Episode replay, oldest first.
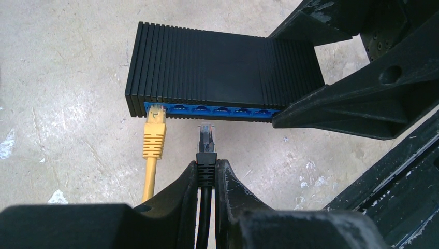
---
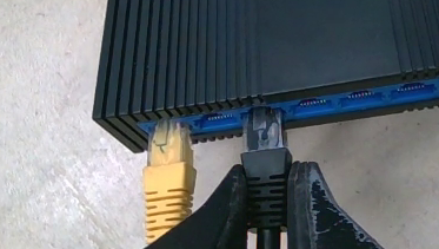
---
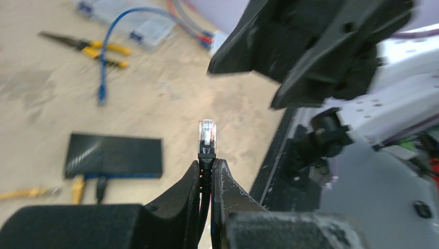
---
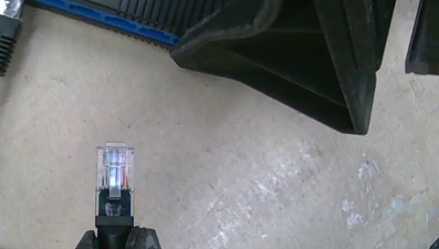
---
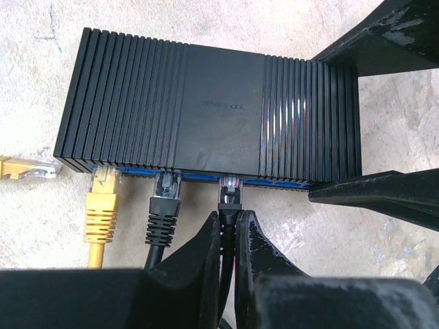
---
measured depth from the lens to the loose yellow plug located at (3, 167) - 151mm
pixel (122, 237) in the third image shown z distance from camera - 31mm
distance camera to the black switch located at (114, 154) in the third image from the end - 345mm
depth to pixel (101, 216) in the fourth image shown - 134mm
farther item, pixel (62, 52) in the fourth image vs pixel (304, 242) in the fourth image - pixel (304, 242) in the fourth image
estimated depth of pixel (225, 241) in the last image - 128mm
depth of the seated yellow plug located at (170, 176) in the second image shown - 146mm
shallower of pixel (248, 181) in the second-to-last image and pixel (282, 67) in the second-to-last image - pixel (282, 67) in the second-to-last image
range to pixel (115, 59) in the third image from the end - 475mm
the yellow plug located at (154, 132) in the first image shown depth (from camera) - 135mm
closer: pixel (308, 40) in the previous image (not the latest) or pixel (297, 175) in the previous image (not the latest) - pixel (308, 40) in the previous image (not the latest)
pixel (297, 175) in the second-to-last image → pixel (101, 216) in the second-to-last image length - 120mm
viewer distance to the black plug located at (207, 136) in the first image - 148mm
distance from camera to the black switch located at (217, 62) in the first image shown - 156mm
